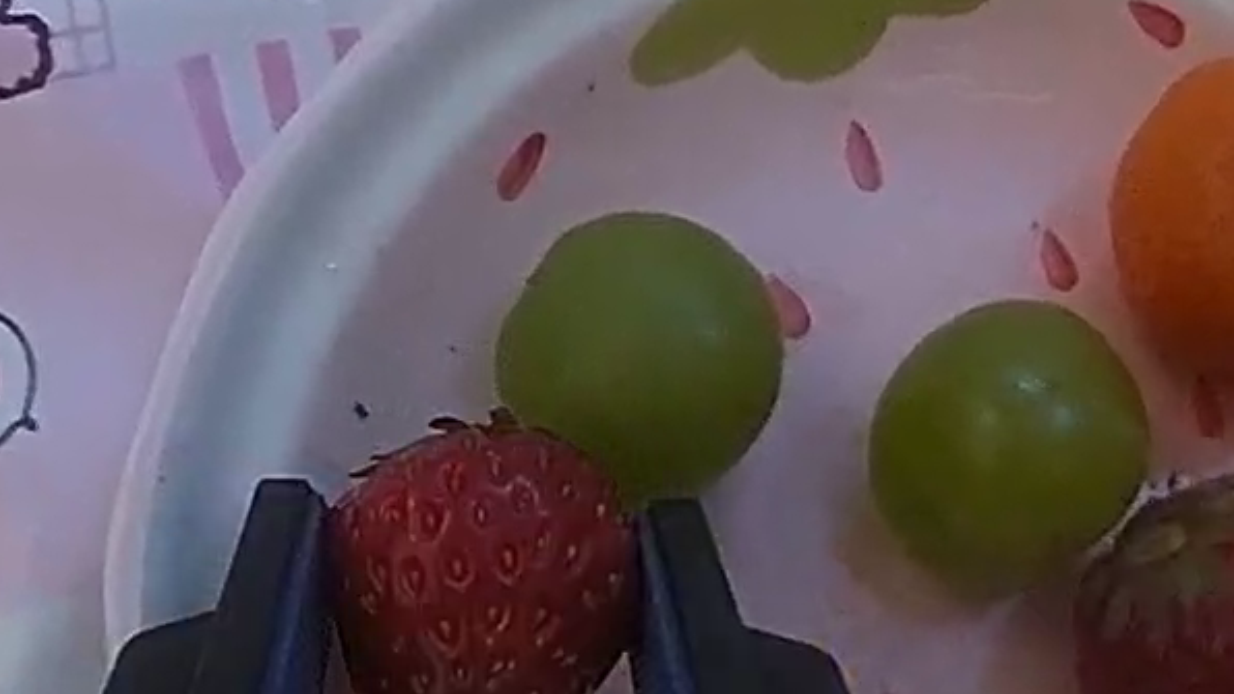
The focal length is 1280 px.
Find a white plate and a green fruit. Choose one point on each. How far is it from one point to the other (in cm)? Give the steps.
White plate: at (255, 206), depth: about 13.6 cm
Green fruit: at (636, 357), depth: about 13.0 cm
Offset in the image plane: about 4.3 cm
Depth offset = 13.6 - 13.0 = 0.6 cm
Distance = sqrt(offset in the image plane^2 + depth offset^2) = sqrt(4.3^2 + 0.6^2) = 4.3 cm
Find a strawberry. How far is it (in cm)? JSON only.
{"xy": [475, 655], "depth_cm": 10.2}
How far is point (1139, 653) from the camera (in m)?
0.115
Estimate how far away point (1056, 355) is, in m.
0.127
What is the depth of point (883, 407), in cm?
13.4
